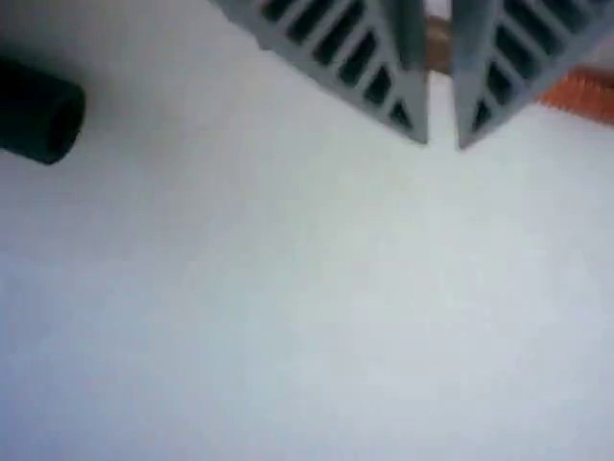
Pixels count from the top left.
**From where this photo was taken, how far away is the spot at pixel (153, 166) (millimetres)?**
195 millimetres

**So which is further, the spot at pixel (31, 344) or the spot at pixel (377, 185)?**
the spot at pixel (377, 185)

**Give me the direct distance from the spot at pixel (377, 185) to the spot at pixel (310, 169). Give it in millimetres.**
35 millimetres

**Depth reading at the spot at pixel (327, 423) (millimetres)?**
166 millimetres

